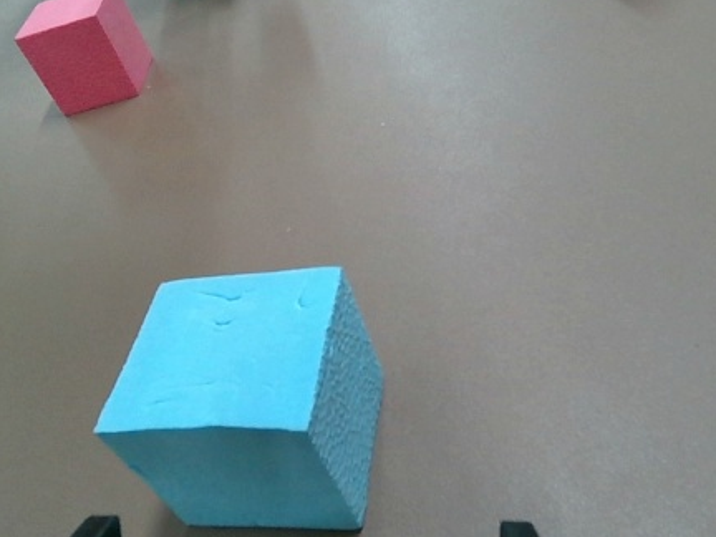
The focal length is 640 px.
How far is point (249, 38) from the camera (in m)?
0.460
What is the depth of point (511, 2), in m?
0.403
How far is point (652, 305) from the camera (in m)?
0.229
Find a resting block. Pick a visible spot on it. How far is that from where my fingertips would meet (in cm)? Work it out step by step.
Where the fingertips would meet: pixel (316, 534), depth ≈ 16.4 cm
Resting block: pixel (242, 406), depth ≈ 16.9 cm
Ahead = object depth − fingertip depth = 16.9 − 16.4 = 0.5 cm
Right of the fingertips ≈ -2.0 cm
Down from the fingertips ≈ -3.2 cm
Straight-line distance = √(ahead² + right² + down²) = √(0.5² + (-2.0)² + (-3.2)²) = 3.8 cm
